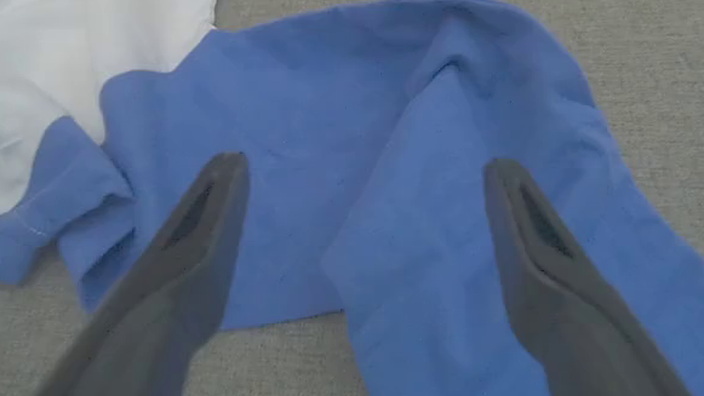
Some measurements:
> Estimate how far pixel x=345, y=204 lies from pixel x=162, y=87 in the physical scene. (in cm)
9.1 centimeters
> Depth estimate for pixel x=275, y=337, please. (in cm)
19.7 centimeters
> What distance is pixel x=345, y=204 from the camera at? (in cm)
21.5 centimeters
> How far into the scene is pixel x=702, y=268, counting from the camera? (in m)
0.186 meters
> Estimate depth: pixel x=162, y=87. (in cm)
23.8 centimeters
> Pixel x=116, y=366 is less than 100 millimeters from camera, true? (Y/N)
Y
